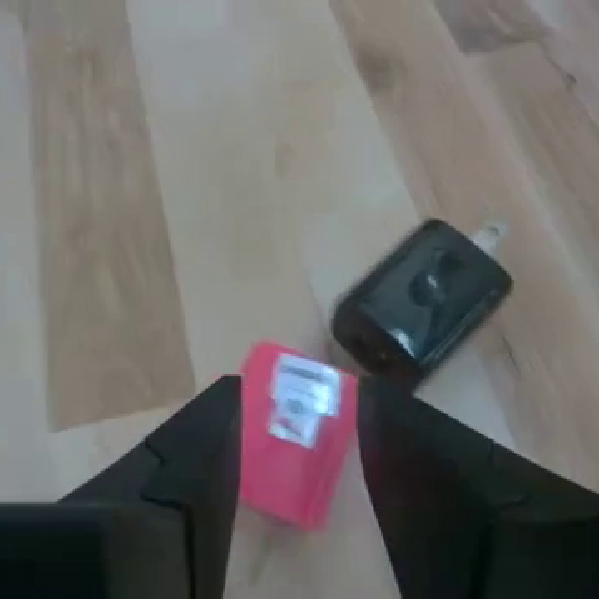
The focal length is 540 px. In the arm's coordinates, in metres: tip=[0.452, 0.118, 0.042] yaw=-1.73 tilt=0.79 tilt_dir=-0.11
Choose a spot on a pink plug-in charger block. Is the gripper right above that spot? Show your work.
Pink plug-in charger block: at (290, 468)
Spot straight below the gripper: (299, 414)
Gap right in the image ~ -0.002 m
Gap up in the image ~ -0.011 m
Image right, in the arm's axes = (cos(yaw), sin(yaw)) = (cos(-1.73), sin(-1.73)) = (-0.159, -0.987)
Image up, in the arm's axes = (-sin(yaw), cos(yaw)) = (0.987, -0.159)
Move = gap right * image right + gap up * image up = -0.002 * (-0.159, -0.987) + (-0.011) * (0.987, -0.159) = (-0.011, 0.004) m
Goal = tip + move = (0.452, 0.118) + (-0.011, 0.004) = (0.441, 0.122) m
Length of the move = sqrt((-0.011)**2 + 0.004**2) = 0.012 m
Lined up (within 0.02 m)? 0.012 < 0.02, so yes
